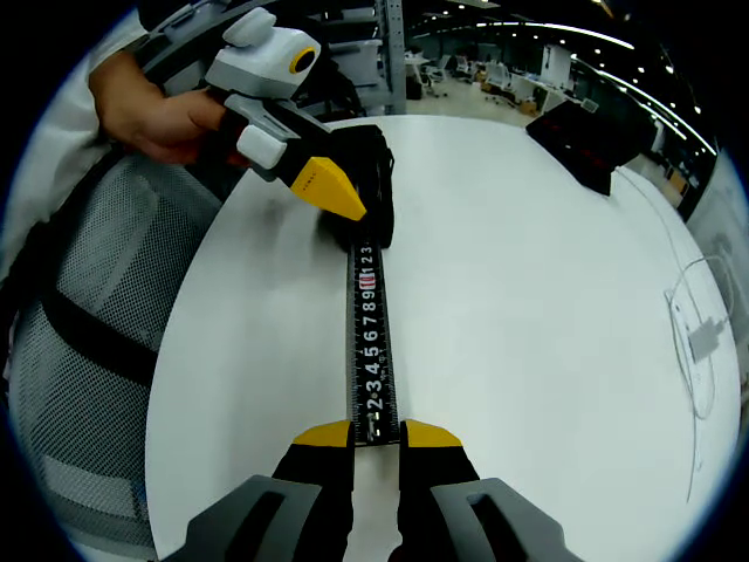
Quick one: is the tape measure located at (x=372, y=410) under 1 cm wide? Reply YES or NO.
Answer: NO
